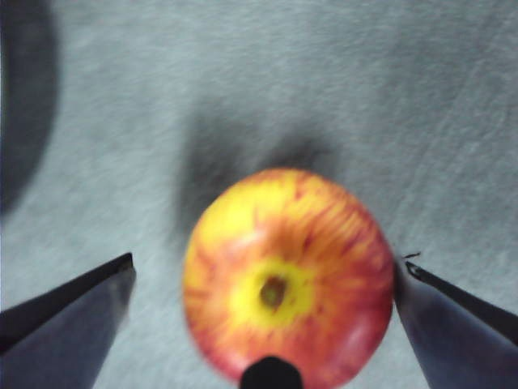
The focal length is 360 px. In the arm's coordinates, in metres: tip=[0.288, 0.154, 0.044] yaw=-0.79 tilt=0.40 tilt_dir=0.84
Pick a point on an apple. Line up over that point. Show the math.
Apple: at (287, 279)
Going straight down, the gripper lands at: (265, 263)
Gap right in the image: about 0.007 m
Gap up in the image: about 0.000 m
Image right, in the arm's axes = (cos(yaw), sin(yaw)) = (cos(-0.79), sin(-0.79)) = (0.704, -0.710)
Image up, in the arm's axes = (-sin(yaw), cos(yaw)) = (0.710, 0.704)
Move = gap right * image right + gap up * image up = 0.007 * (0.704, -0.710) + 0.000 * (0.710, 0.704) = (0.005, -0.005) m
Goal = tip + move = (0.288, 0.154) + (0.005, -0.005) = (0.293, 0.149) m
Length of the move = sqrt(0.005^2 + (-0.005)^2) = 0.007 m
Already lined up (within 0.02 m)? 0.007 < 0.02, so yes
